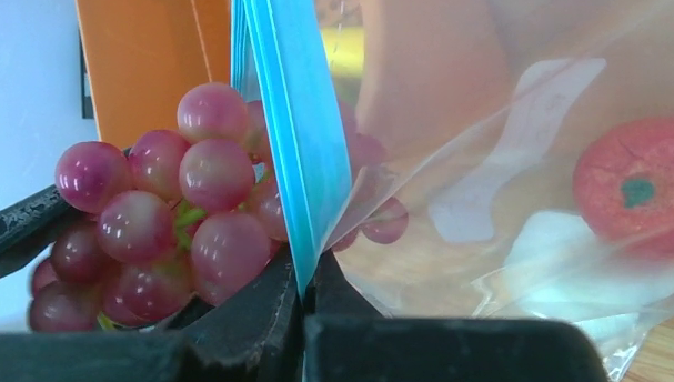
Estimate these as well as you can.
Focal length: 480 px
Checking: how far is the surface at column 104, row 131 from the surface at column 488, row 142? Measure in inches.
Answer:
11.3 inches
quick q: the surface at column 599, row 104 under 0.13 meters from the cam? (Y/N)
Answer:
N
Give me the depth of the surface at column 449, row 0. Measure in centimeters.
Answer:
32.0 centimeters
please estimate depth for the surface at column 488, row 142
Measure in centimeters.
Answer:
30.4 centimeters
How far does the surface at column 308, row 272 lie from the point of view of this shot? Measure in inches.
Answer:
4.3 inches
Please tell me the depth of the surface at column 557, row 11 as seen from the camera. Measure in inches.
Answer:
11.3 inches
